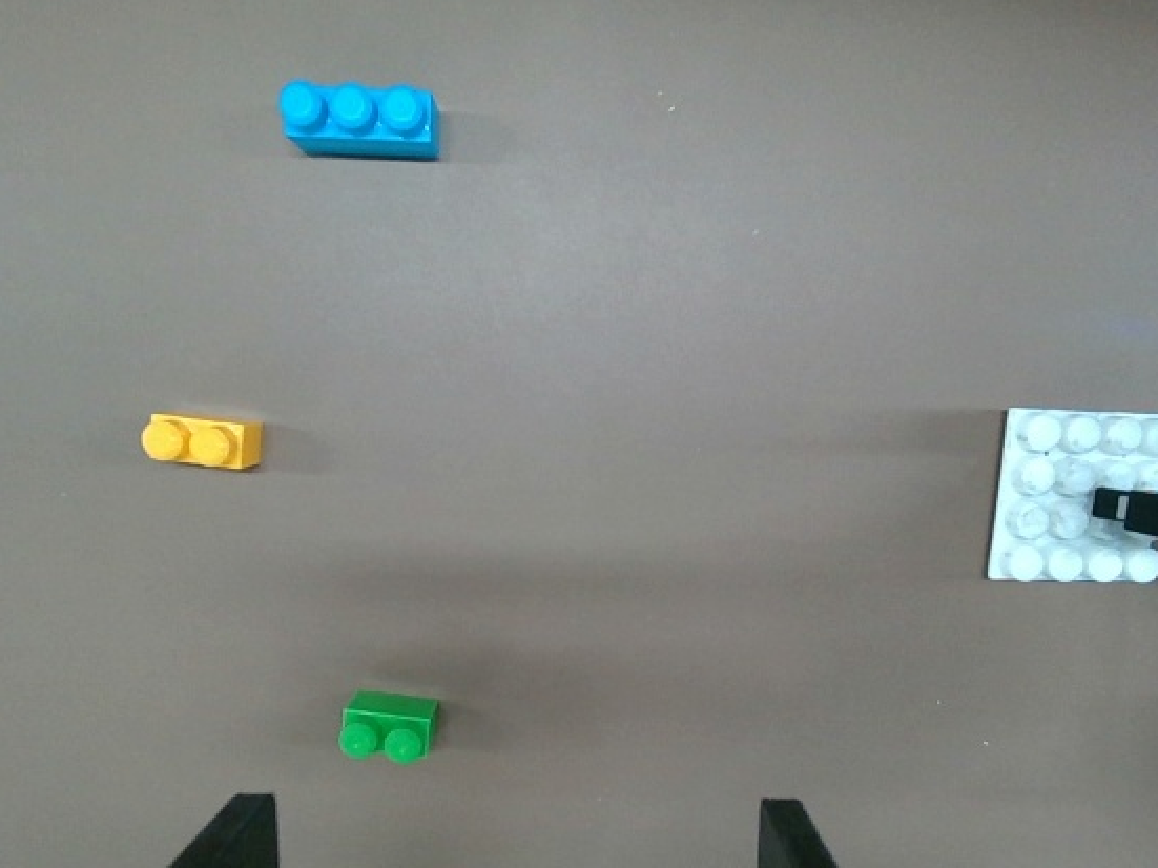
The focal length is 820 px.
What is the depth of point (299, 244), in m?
0.570
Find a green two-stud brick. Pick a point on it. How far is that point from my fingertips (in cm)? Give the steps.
Where the fingertips would meet: at (522, 815), depth ≈ 16.4 cm
Green two-stud brick: at (391, 726), depth ≈ 58.8 cm
Forward = object depth − fingertip depth = 58.8 − 16.4 = 42.4 cm
Right of the fingertips ≈ -12.1 cm
Down from the fingertips ≈ 9.6 cm
Straight-line distance = √(forward² + right² + down²) = √(42.4² + (-12.1)² + 9.6²) = 45.1 cm
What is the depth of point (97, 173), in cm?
55.8
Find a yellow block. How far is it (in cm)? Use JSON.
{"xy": [202, 442], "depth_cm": 54.2}
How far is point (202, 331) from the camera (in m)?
0.577
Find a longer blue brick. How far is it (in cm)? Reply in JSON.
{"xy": [360, 118], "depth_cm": 51.2}
